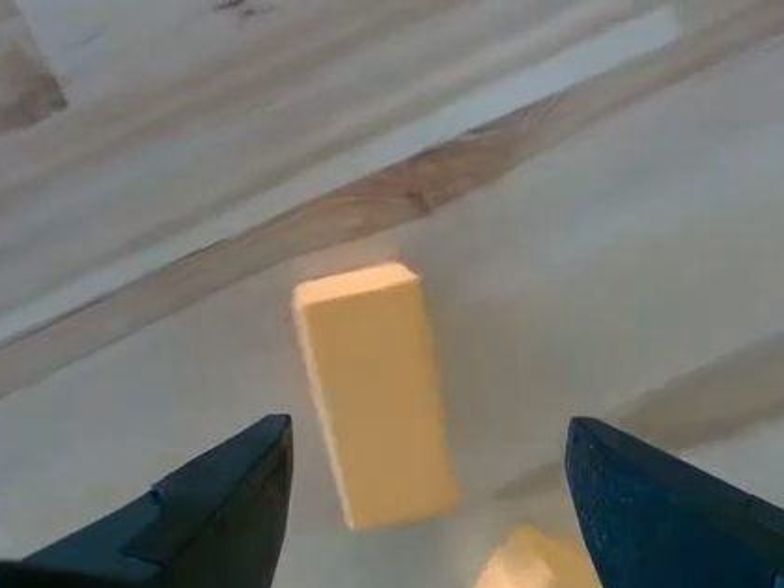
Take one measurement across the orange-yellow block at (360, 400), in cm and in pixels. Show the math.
Real span: about 2.8 cm
Opposite edges: (318, 410), (437, 384)
Span in pixels = sqrt((437 - 318)^2 + (410 - 384)^2) = 122 px
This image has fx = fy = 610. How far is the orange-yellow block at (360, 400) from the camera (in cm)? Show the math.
Depth = focal length * real span / span in pixels = 610 * 2.8 / 122 = 14.0 cm
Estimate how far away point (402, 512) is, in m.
0.150
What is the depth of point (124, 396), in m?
0.165
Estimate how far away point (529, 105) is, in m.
0.159
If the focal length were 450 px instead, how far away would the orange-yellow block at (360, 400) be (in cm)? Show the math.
Depth = focal length * real span / span in pixels = 450 * 2.8 / 122 = 10.3 cm
